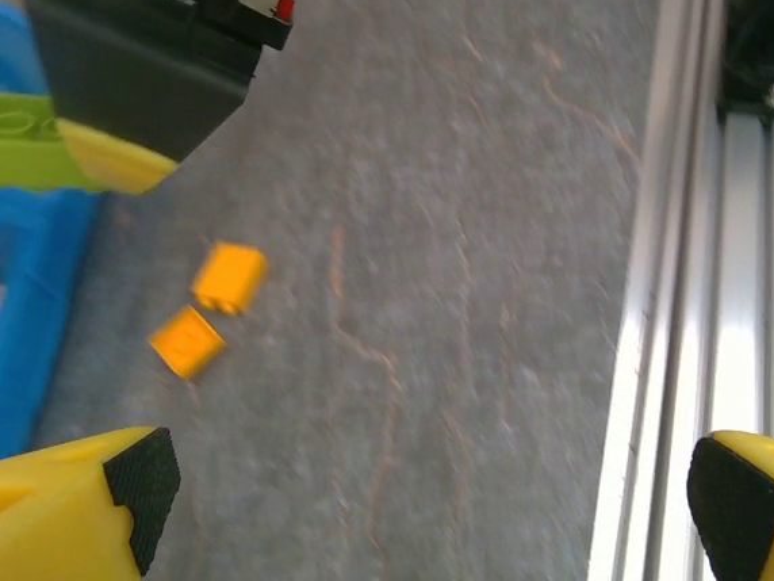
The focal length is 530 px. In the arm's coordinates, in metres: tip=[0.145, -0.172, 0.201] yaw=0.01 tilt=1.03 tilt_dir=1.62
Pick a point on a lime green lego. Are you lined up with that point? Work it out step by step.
Lime green lego: pixel (37, 161)
Going straight down, the gripper lands at: (464, 546)
Gap right in the image ≈ -0.146 m
Gap up in the image ≈ 0.110 m
Image right, in the arm's axes = (cos(yaw), sin(yaw)) = (cos(0.01), sin(0.01)) = (1.000, 0.010)
Image up, in the arm's axes = (-sin(yaw), cos(yaw)) = (-0.010, 1.000)
Move = gap right × image right + gap up × image up = -0.146 × (1.000, 0.010) + 0.110 × (-0.010, 1.000) = (-0.147, 0.109) m
Target = tip + move = (0.145, -0.172) + (-0.147, 0.109) = (-0.002, -0.063) m
Length of the move = √((-0.147)² + 0.109²) = 0.183 m
Lined up (within 0.02 m)? 0.183 ≥ 0.02, so no
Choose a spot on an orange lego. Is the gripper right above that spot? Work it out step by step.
Orange lego: pixel (226, 283)
Going straight down, the gripper lands at: (464, 546)
Gap right in the image ≈ -0.144 m
Gap up in the image ≈ 0.144 m
Image right, in the arm's axes = (cos(yaw), sin(yaw)) = (cos(0.01), sin(0.01)) = (1.000, 0.010)
Image up, in the arm's axes = (-sin(yaw), cos(yaw)) = (-0.010, 1.000)
Move = gap right × image right + gap up × image up = -0.144 × (1.000, 0.010) + 0.144 × (-0.010, 1.000) = (-0.145, 0.143) m
Target = tip + move = (0.145, -0.172) + (-0.145, 0.143) = (0.000, -0.029) m
Length of the move = √((-0.145)² + 0.143²) = 0.204 m
Lined up (within 0.02 m)? 0.204 ≥ 0.02, so no
